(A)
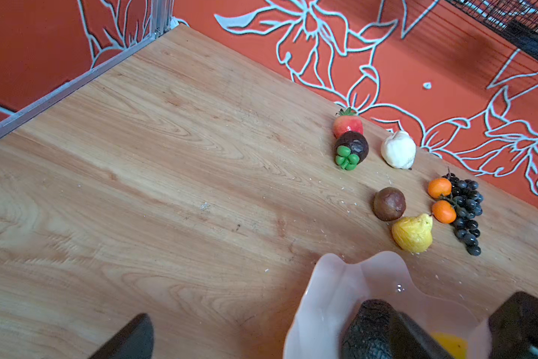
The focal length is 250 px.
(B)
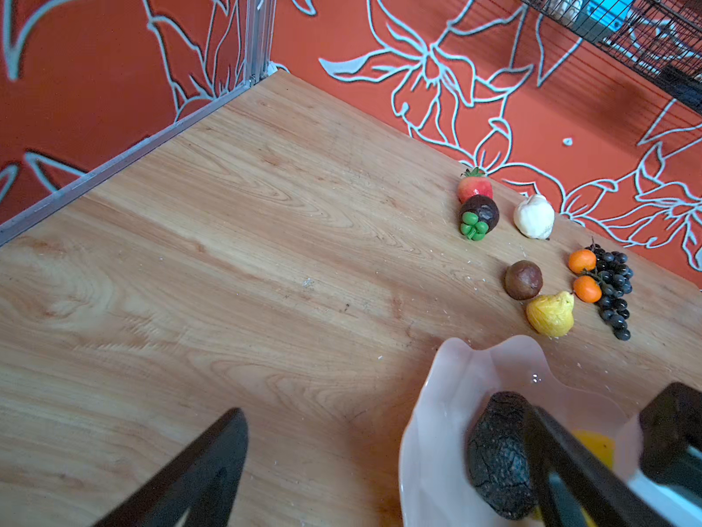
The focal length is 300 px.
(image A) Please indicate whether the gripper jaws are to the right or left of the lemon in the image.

Left

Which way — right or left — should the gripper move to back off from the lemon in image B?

Left

